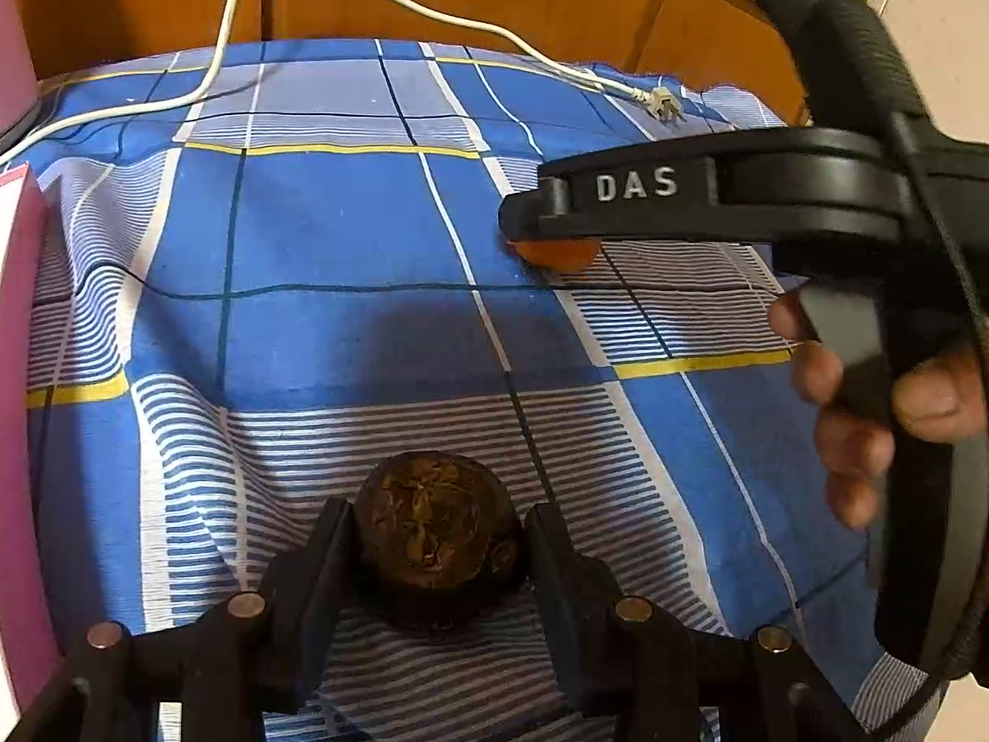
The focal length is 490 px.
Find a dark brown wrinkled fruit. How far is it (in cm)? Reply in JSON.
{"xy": [438, 536], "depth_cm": 10.6}
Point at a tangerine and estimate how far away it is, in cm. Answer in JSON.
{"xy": [557, 254], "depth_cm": 18.7}
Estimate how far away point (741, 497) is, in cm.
15.4
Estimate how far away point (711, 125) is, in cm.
40.9
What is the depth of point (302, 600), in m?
0.08
